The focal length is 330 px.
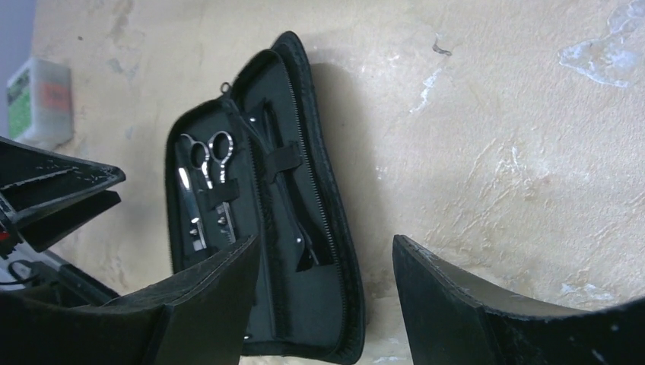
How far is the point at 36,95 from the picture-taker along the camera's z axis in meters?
0.417

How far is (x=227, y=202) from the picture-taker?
0.891 feet

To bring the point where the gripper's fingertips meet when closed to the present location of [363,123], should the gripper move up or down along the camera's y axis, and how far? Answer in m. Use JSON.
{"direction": "up", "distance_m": 0.068}

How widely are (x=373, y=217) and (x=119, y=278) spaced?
0.319 m

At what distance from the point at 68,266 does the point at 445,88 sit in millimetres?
504

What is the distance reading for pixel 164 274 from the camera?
32.5 cm

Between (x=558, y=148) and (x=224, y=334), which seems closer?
(x=224, y=334)

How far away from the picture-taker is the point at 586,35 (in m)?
0.159

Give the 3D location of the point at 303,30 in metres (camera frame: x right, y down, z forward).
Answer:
(-0.019, -0.119, 0.249)

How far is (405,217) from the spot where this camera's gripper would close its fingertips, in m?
0.074

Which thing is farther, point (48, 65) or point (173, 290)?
point (48, 65)

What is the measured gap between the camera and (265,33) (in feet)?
0.883

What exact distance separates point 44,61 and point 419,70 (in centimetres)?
50.1

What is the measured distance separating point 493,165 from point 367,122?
0.081 meters

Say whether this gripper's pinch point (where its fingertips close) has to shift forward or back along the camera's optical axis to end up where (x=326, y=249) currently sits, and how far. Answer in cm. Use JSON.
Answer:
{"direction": "forward", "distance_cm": 4.5}

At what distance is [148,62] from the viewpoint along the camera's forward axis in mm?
356

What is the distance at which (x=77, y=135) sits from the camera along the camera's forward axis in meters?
0.437

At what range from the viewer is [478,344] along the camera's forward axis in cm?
6.5

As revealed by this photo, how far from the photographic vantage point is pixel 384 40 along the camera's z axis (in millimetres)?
215

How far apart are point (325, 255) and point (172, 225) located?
180 mm

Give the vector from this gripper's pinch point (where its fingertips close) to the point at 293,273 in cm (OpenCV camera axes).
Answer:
(-2.2, 3.4, 8.1)

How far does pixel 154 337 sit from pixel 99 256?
417 mm

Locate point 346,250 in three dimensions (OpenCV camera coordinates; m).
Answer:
(0.010, 0.036, 0.187)

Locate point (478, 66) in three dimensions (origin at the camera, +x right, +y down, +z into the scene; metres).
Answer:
(0.084, -0.068, 0.184)

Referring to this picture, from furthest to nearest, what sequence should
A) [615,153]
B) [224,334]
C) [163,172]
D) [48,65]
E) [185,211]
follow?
[48,65], [163,172], [185,211], [615,153], [224,334]

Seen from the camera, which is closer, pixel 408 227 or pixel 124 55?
pixel 408 227

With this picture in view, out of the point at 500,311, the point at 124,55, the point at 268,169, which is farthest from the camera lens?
the point at 124,55
